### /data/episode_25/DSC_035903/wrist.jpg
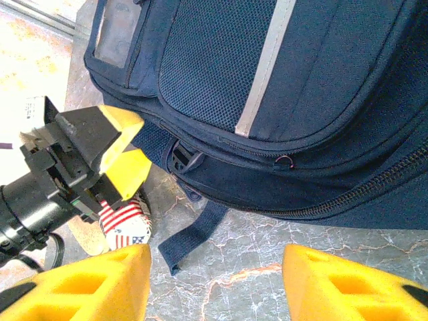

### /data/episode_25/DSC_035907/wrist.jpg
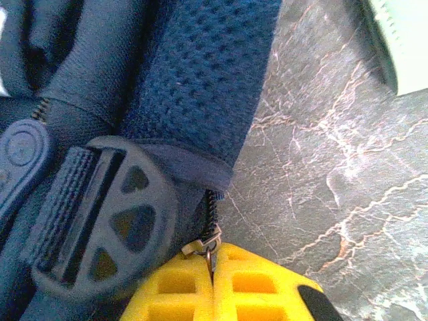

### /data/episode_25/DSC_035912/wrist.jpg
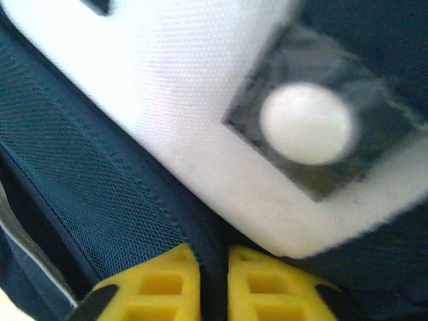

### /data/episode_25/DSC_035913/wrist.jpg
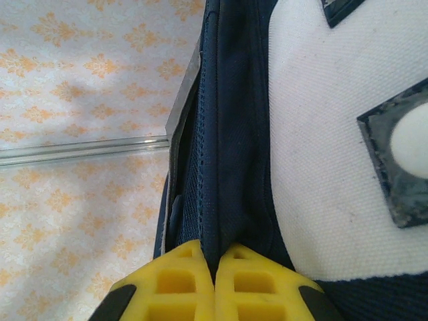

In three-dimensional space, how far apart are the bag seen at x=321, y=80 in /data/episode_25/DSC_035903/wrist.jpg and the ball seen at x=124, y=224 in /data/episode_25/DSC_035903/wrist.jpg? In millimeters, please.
roughly 257 mm
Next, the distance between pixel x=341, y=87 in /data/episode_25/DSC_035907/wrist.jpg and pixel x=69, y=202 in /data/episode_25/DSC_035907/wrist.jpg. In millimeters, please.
roughly 113 mm
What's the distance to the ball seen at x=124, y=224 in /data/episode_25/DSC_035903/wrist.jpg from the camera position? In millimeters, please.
roughly 297 mm
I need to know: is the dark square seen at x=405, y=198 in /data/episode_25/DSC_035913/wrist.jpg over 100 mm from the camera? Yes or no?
no
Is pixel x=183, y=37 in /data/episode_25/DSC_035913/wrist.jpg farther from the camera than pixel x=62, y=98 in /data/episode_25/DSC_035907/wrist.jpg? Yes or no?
yes
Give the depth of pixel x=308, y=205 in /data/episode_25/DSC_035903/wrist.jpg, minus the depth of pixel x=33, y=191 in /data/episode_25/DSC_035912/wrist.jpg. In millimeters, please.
41 mm
